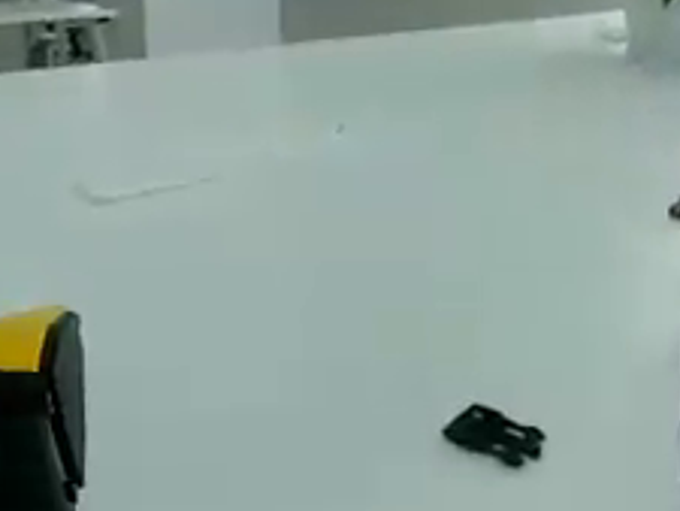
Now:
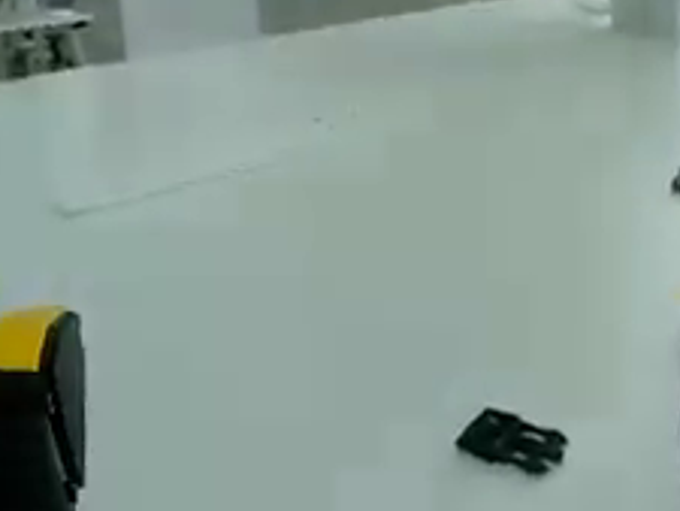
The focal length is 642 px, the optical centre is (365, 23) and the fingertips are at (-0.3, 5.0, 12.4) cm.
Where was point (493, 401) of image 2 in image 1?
[480, 397]
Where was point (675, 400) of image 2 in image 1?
[673, 402]
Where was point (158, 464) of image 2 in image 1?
[159, 442]
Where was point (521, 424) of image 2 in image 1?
[503, 421]
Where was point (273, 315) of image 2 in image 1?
[276, 310]
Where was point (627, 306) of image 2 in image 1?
[619, 321]
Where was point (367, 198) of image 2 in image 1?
[375, 205]
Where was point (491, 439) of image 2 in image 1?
[474, 432]
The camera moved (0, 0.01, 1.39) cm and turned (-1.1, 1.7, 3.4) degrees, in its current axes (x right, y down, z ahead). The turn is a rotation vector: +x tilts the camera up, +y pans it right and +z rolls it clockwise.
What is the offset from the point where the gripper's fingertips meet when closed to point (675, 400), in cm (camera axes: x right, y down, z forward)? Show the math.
Match in image 1: (673, 402)
Lens distortion: too large to triangulate
Depth ≈ 17.1 cm
Right of the camera ≈ 10.5 cm
Down from the camera ≈ 12.7 cm
From the fingertips = (right, down, depth) - fingertips = (10.5, 12.7, 17.1) - (-0.3, 5.0, 12.4) = (10.8, 7.7, 4.7) cm
Would closing now pinch that exact spot? no
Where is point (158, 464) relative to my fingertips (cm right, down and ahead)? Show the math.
Match in image 1: (159, 442)
Lens distortion: too large to triangulate
Depth ≈ 16.2 cm
Right of the camera ≈ -6.6 cm
Down from the camera ≈ 14.1 cm
From the fingertips = (right, down, depth) - fingertips = (-6.6, 14.1, 16.2) - (-0.3, 5.0, 12.4) = (-6.3, 9.1, 3.8) cm
Would closing now pinch that exact spot? no
